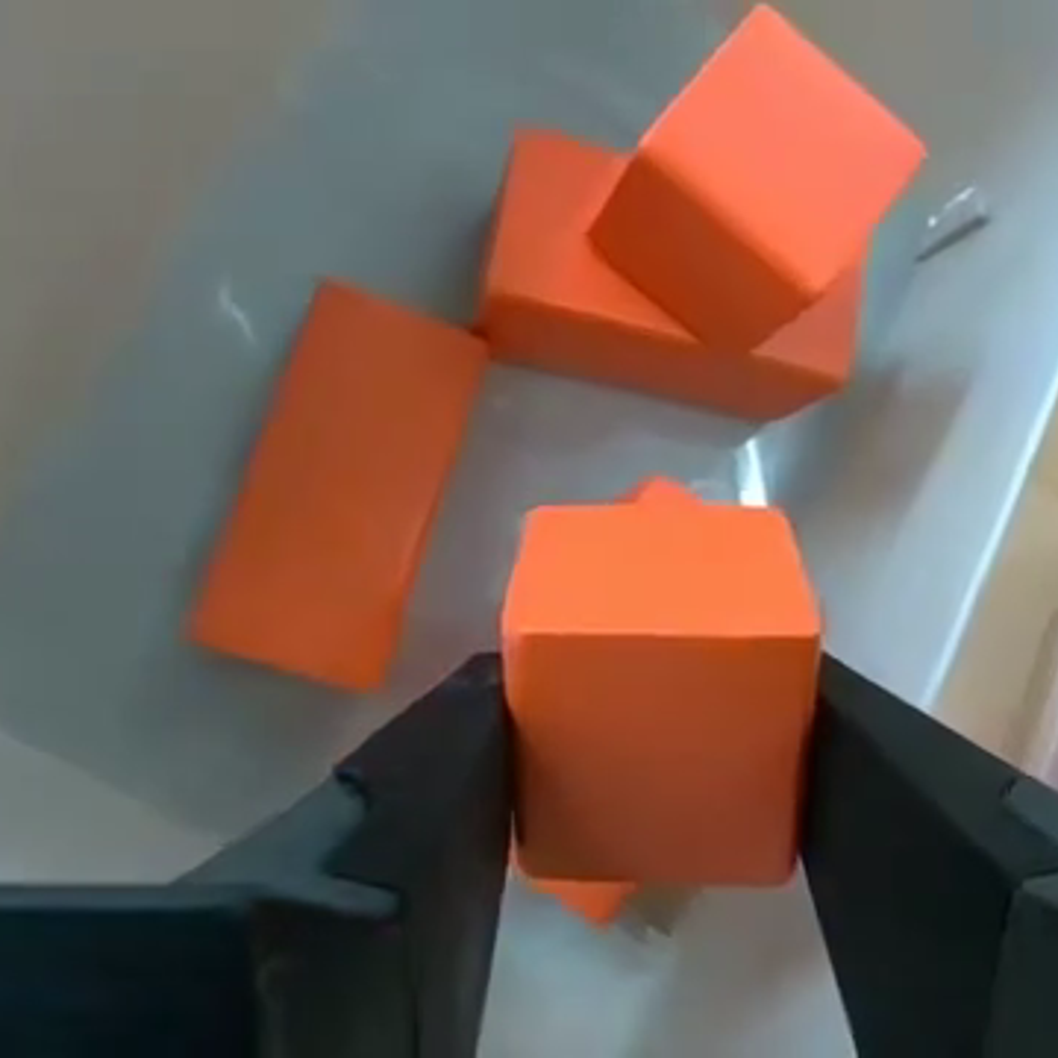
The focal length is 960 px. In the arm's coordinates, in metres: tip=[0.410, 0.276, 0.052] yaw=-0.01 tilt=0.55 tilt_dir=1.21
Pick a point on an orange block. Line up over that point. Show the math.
Orange block: pixel (659, 718)
Spot straight below the gripper: (656, 704)
Gap right in the picture ≈ -0.006 m
Gap up in the picture ≈ -0.001 m
Picture right, in the arm's axes = (cos(yaw), sin(yaw)) = (cos(-0.01), sin(-0.01)) = (1.000, -0.010)
Picture up, in the arm's axes = (-sin(yaw), cos(yaw)) = (0.010, 1.000)
Move = gap right × picture right + gap up × picture up = -0.006 × (1.000, -0.010) + (-0.001) × (0.010, 1.000) = (-0.006, -0.001) m
Target = tip + move = (0.410, 0.276) + (-0.006, -0.001) = (0.404, 0.275) m
Length of the move = √((-0.006)² + (-0.001)²) = 0.006 m
Lined up before the move (within 0.02 m)? 0.006 < 0.02, so yes
